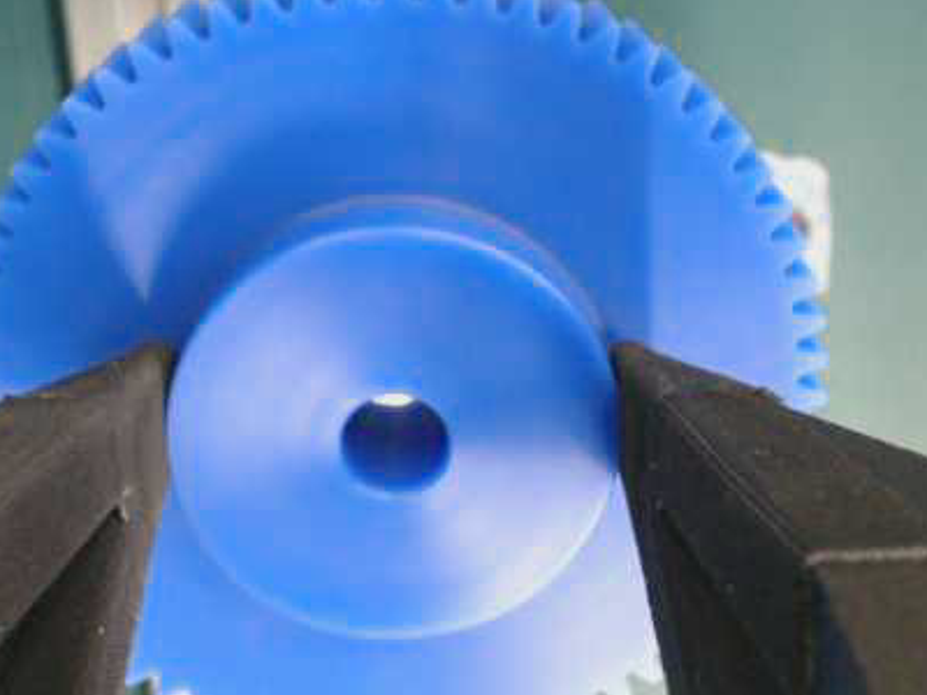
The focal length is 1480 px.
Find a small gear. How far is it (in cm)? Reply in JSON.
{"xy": [395, 198], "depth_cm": 16.2}
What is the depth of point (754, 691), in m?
0.130
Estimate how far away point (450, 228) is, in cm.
15.4
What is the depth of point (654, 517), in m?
0.150
